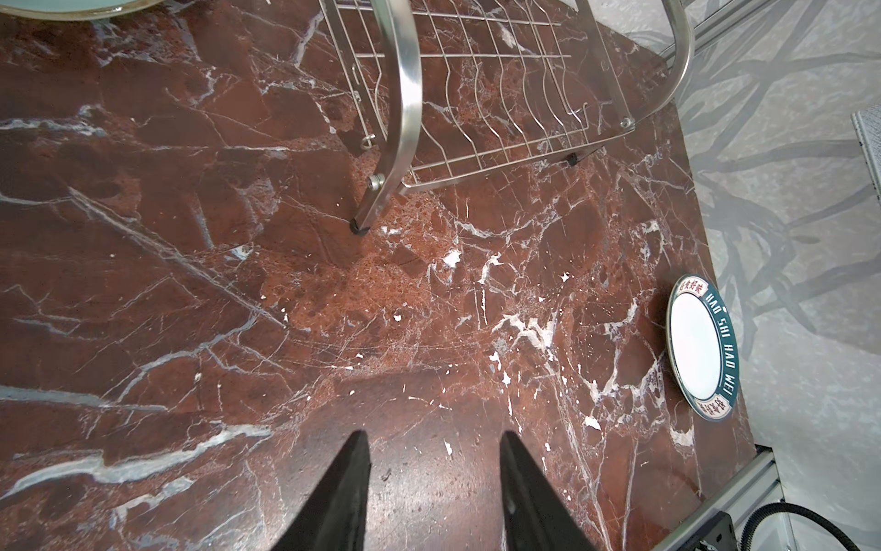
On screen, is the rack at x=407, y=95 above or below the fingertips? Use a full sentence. The rack at x=407, y=95 appears above the fingertips in the photo.
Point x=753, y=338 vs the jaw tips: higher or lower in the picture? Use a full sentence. Point x=753, y=338 is higher in the picture.
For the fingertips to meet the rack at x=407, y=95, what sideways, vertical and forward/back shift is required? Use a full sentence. Expressed in the hand's own frame, the displacement to the rack at x=407, y=95 is 0.5 inches to the left, 3.6 inches up and 3.8 inches forward.
